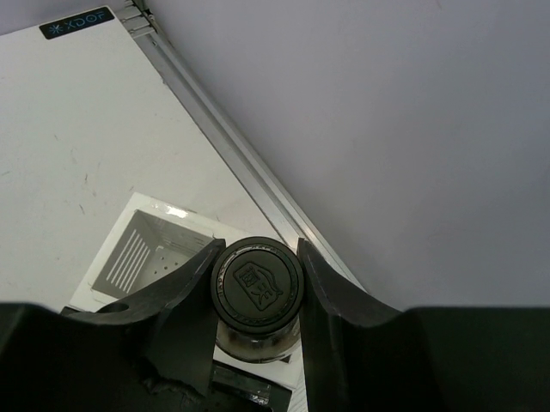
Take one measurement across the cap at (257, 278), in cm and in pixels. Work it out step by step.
Physical size: about 3.3 cm
Edge pixels: (257, 237), (257, 333)
Size in the image = 333 - 237 = 96 px
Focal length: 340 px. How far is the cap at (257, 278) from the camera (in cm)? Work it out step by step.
Distance = focal length * physical size / size in the image = 340 * 3.3 / 96 = 11.7 cm
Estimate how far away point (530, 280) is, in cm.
25.7
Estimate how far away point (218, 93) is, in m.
0.536
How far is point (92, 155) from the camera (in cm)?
45.1
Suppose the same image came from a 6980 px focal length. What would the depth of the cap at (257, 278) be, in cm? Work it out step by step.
Distance = focal length * physical size / size in the image = 6980 * 3.3 / 96 = 239.9 cm
